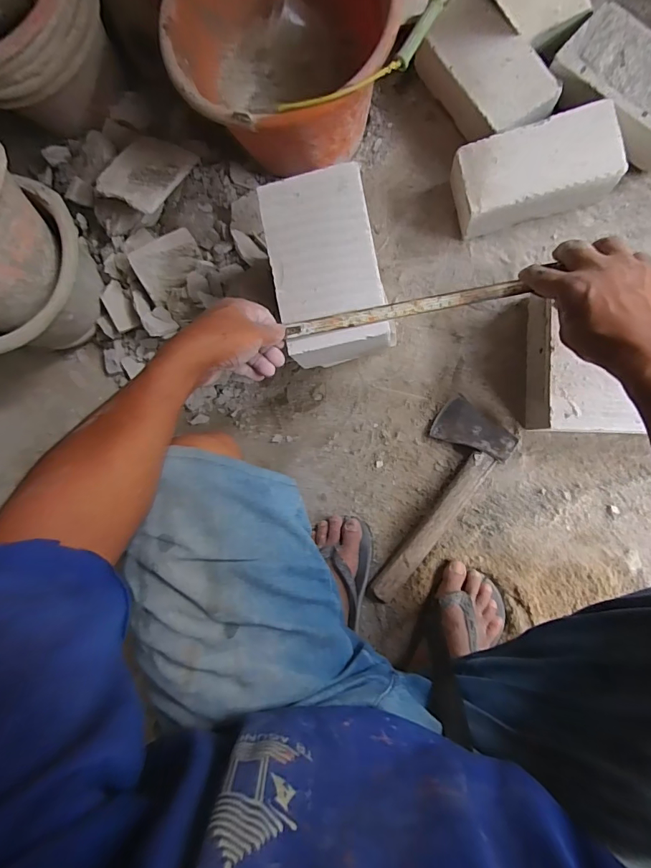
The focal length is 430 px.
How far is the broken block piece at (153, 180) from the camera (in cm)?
65.5
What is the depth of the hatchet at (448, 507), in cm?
63.8
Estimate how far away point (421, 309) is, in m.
0.47
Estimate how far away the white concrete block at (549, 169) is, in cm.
60.0
